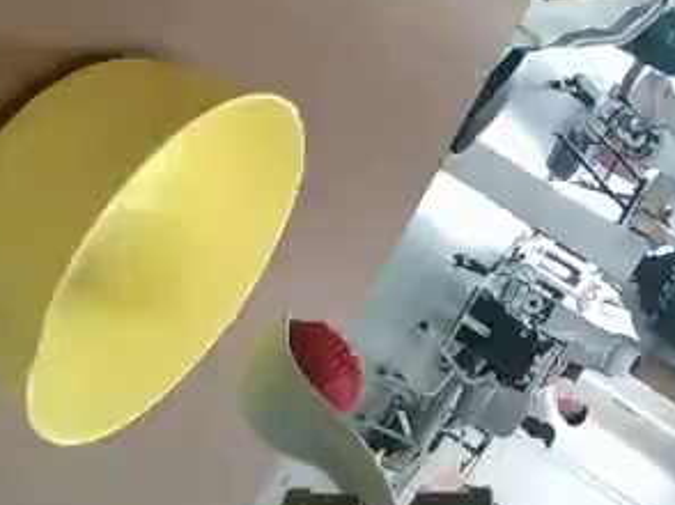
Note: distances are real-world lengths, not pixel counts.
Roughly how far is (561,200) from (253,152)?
2038 mm

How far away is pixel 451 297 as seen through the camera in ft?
18.100

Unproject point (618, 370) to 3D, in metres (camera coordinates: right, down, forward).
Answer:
(0.713, 0.300, 2.185)

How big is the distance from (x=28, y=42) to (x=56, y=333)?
0.093m

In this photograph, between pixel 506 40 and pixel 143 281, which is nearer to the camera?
pixel 143 281

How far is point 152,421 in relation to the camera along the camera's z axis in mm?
456

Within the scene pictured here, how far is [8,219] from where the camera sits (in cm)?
22.7

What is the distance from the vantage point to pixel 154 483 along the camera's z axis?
50.9 centimetres

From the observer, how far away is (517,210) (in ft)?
7.545

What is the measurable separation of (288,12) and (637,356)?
2.005 m

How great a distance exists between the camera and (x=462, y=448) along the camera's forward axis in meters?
5.622

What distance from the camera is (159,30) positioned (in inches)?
10.93

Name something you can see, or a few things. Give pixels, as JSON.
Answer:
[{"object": "strawberry", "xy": [327, 361]}]

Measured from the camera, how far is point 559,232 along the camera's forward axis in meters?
2.252

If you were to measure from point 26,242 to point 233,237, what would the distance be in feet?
0.333

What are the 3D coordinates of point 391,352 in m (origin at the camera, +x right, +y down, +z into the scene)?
(0.341, 0.613, 5.458)

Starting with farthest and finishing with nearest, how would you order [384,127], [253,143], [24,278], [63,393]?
[384,127], [253,143], [63,393], [24,278]

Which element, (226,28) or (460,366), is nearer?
(226,28)
